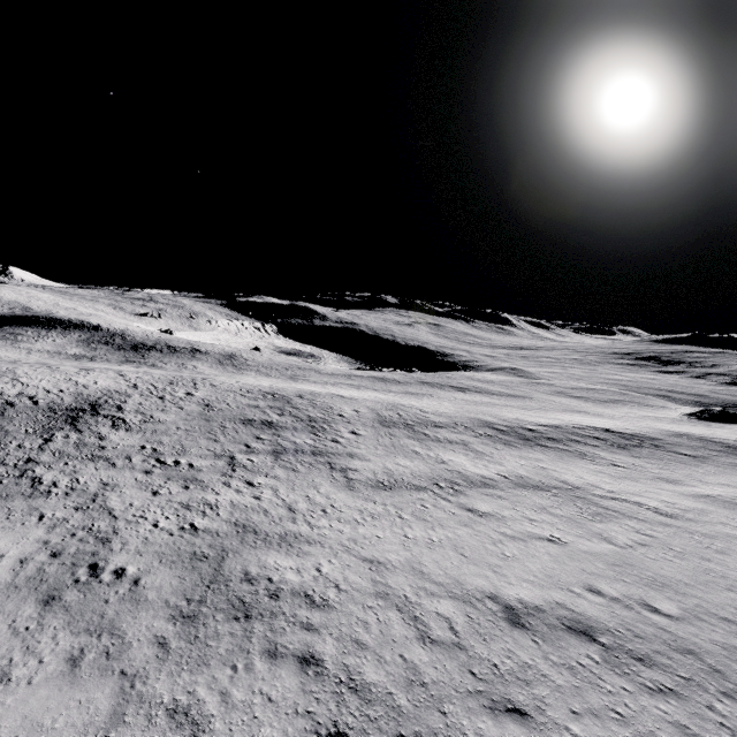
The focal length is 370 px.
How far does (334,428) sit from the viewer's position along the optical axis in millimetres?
34500

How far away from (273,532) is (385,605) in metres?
6.69

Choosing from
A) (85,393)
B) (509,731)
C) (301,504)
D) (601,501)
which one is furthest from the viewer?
(85,393)

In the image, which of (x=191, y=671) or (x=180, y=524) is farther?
(x=180, y=524)

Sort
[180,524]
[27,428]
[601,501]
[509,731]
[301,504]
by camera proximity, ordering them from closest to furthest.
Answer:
[509,731], [180,524], [301,504], [601,501], [27,428]

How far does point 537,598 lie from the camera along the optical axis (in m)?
12.7

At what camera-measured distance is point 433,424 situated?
3925 centimetres

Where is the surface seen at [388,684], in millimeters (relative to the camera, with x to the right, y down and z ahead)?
(498, 7814, 9109)

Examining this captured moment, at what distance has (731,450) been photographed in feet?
120

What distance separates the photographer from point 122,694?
866 cm

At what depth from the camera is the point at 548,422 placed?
44938 mm

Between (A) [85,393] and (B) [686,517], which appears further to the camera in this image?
(A) [85,393]

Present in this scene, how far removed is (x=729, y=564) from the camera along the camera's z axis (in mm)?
15391

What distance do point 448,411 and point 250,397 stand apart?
79.6 ft

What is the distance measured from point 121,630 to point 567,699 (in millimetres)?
12072

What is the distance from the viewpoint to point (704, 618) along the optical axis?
1188 cm

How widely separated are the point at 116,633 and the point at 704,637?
17.3m

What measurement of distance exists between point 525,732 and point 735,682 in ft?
20.4

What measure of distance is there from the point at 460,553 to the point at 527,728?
737 centimetres

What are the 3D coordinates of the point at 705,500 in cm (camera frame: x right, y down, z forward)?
(2178, 853, 2383)

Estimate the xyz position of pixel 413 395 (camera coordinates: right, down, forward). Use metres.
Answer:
(8.07, 4.80, 65.38)

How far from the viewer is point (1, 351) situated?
6744cm

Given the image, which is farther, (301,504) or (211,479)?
(211,479)
